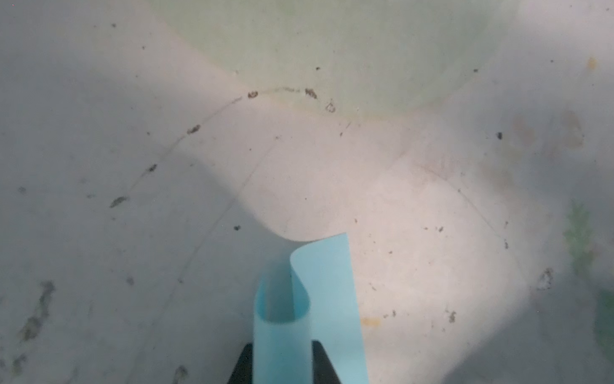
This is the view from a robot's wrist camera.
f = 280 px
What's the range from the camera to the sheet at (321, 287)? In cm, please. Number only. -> 10.6
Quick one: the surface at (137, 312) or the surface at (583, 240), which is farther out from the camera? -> surface at (583, 240)
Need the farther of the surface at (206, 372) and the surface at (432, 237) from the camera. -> surface at (432, 237)
